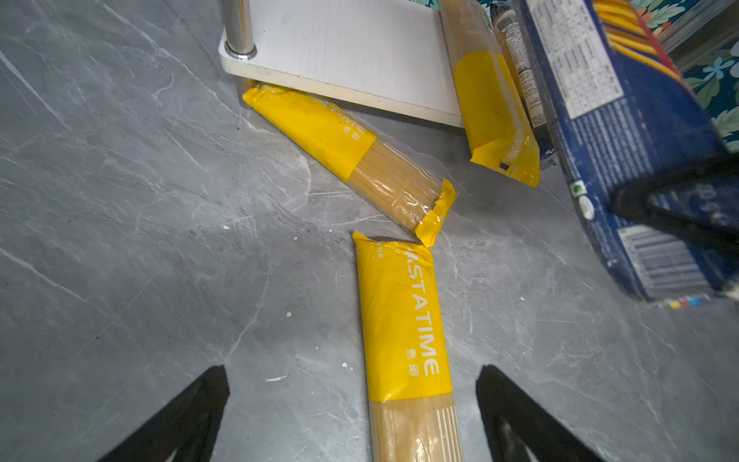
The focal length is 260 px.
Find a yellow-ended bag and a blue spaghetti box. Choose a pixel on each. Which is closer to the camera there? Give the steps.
Yellow-ended bag: pixel (409, 379), depth ≈ 23.0 cm
Blue spaghetti box: pixel (629, 124), depth ≈ 14.4 cm
Compare the depths: 14.4 < 23.0
Closer to the camera: blue spaghetti box
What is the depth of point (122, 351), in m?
0.207
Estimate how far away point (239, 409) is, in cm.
21.4
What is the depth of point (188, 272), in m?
0.240
